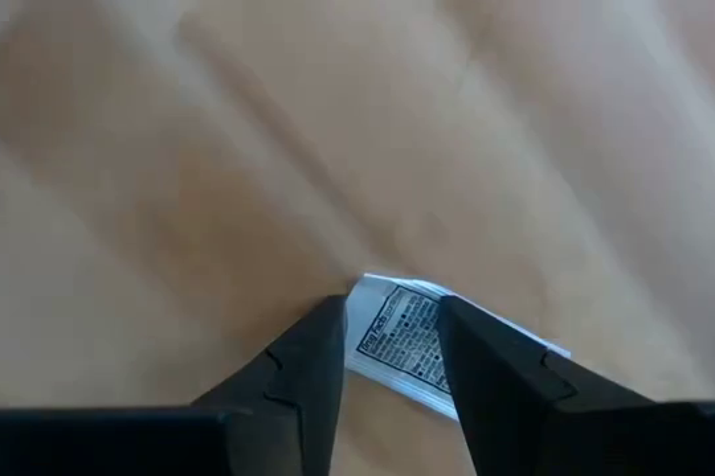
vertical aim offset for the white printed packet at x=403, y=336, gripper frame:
Down by 5 millimetres
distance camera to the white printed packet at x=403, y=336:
107 millimetres
